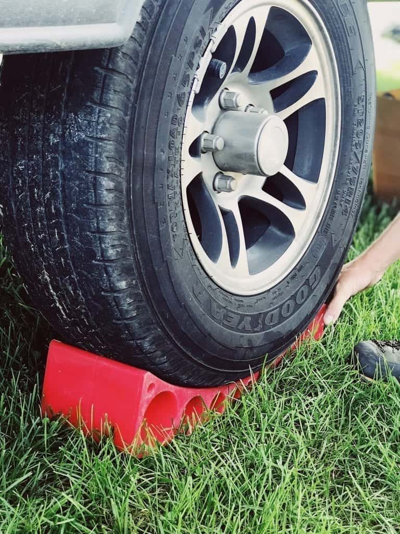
With the gripper opened to 0.14 m, will the center hub cap at (251, 142) fit between the fingers?
yep
For this image, determine the depth of the center hub cap at (251, 142). In m, please.
1.206
In the actual world, the center hub cap at (251, 142) is how far from the red plastic wheel chock at (133, 396)? In m, please.
0.327
Depth to the red plastic wheel chock at (133, 396), please. In m, please.
1.158
